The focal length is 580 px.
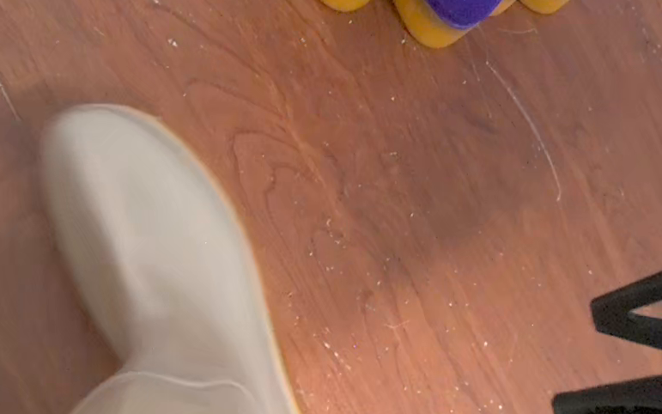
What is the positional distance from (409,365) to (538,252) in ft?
0.47

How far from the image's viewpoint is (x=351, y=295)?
36.3 centimetres

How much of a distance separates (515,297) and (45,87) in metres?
0.33

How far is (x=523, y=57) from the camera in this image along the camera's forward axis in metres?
0.50

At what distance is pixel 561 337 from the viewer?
0.42 metres

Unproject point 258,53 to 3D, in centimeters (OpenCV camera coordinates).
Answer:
(-4.8, -8.8, 39.8)

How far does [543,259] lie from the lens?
1.439ft

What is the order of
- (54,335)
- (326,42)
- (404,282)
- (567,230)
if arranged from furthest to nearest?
(567,230)
(326,42)
(404,282)
(54,335)

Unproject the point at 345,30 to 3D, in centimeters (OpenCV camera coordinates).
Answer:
(0.9, -11.0, 43.4)

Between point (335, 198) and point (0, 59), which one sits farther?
point (335, 198)

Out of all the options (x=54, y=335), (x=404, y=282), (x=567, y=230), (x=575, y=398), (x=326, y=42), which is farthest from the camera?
(x=567, y=230)

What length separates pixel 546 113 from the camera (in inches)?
19.31

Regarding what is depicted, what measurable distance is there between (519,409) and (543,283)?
0.303 ft

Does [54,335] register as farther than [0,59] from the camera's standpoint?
No

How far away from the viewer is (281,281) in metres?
0.35

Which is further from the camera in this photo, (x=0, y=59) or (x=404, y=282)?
(x=404, y=282)

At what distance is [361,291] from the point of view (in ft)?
1.20

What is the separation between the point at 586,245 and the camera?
1.514 feet

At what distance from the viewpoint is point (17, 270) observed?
291 millimetres

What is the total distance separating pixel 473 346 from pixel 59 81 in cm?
29.7

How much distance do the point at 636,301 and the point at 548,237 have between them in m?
0.23

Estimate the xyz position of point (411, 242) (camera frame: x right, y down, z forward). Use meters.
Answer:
(0.054, 0.026, 0.396)

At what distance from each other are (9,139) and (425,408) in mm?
281
